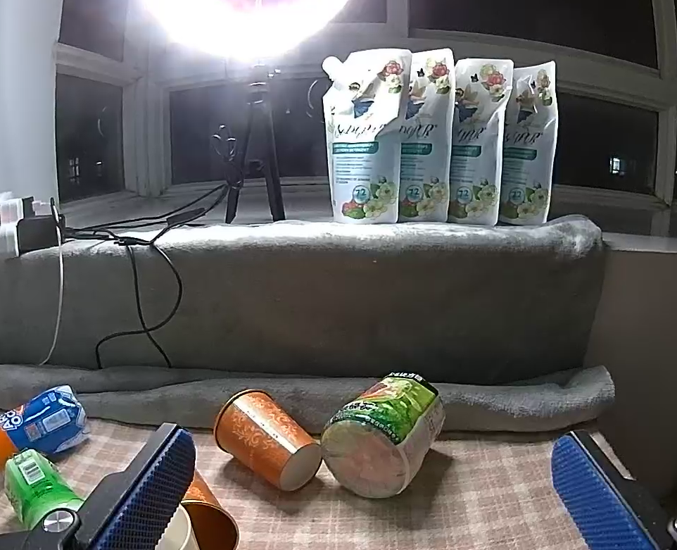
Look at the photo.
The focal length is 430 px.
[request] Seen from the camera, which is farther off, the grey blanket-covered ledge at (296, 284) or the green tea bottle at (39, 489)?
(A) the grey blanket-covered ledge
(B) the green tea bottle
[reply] (A)
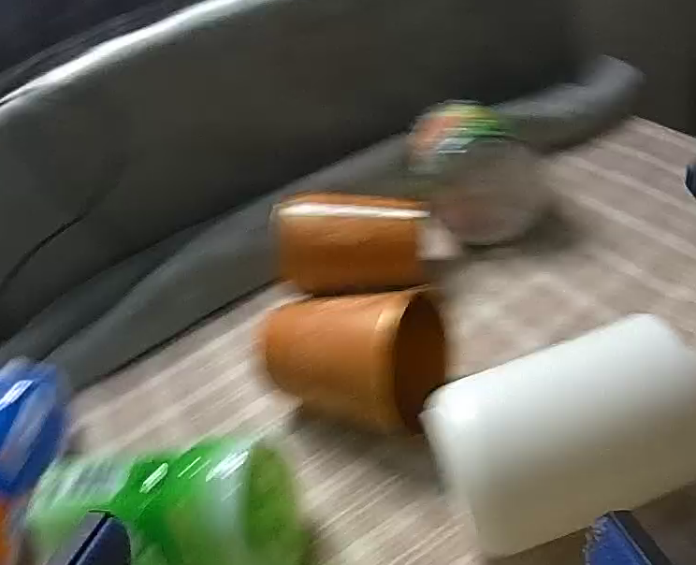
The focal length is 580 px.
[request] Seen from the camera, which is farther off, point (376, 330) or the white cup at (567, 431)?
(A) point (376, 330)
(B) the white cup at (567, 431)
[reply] (A)
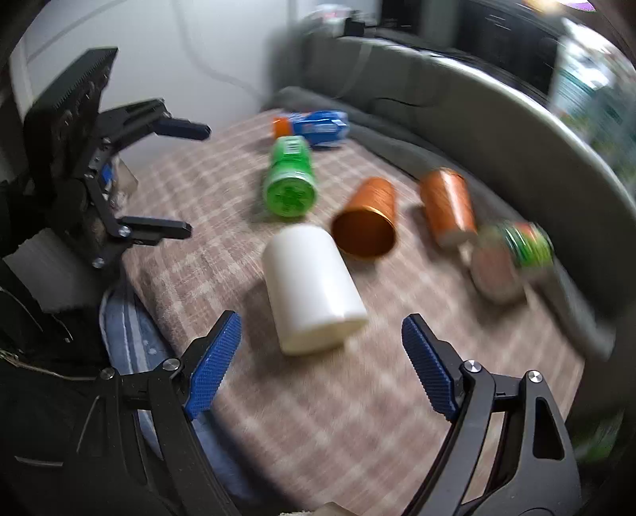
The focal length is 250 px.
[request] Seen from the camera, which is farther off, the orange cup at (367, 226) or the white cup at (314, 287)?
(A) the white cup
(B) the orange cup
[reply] (B)
